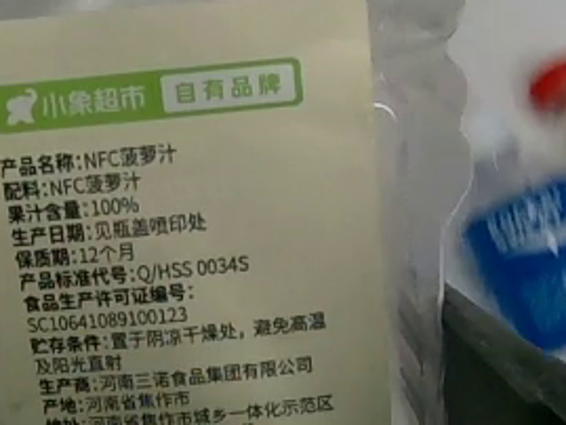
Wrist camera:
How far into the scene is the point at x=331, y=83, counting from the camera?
9.6 centimeters.
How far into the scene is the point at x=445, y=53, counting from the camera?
44.4 centimeters.
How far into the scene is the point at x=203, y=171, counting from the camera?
9.7 centimeters.
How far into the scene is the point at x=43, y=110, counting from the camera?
9.5 centimeters.
